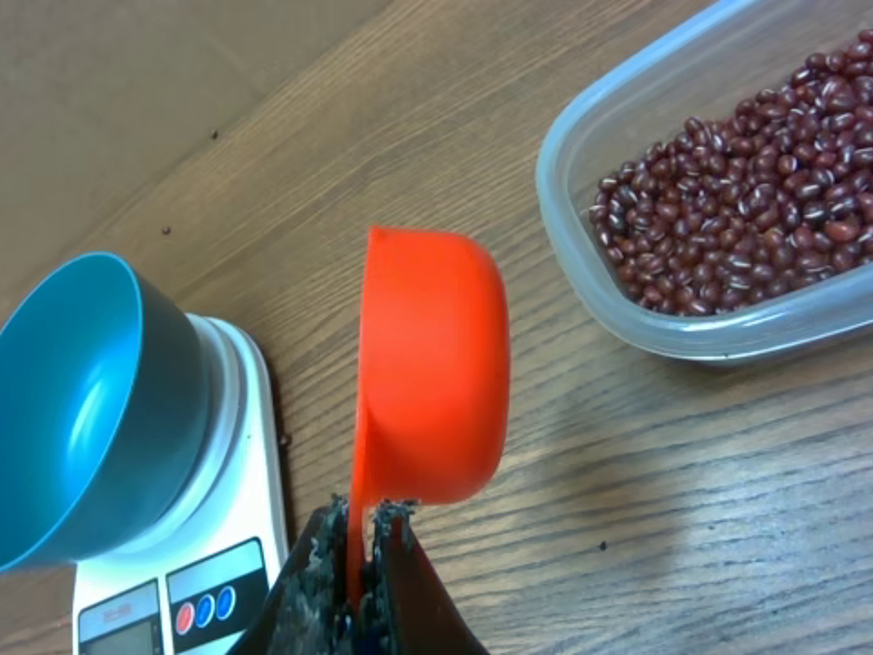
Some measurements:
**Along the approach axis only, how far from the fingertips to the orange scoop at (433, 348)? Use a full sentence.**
Projected onto the approach axis, the distance from the fingertips to the orange scoop at (433, 348) comes to 1.3 cm.

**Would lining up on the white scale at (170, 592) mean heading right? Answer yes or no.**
No.

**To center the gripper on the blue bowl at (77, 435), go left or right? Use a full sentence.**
To line up with the blue bowl at (77, 435), the gripper must shift left.

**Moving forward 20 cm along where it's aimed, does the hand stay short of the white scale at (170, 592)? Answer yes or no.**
No.

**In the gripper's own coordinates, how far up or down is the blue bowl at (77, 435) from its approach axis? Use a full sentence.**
For the arm to point straight at the blue bowl at (77, 435), its up/down shift in gripper coordinates is 14.6 cm down.

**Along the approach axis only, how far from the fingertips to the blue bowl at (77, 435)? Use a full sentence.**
Depth-wise, along the approach, the blue bowl at (77, 435) lies in front of the fingers by 23.4 cm.

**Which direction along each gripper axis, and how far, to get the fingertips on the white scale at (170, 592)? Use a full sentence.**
Using the gripper's own axes, the move from the fingertips to the white scale at (170, 592) is 10.6 cm left, 18.1 cm down and 14.7 cm forward.

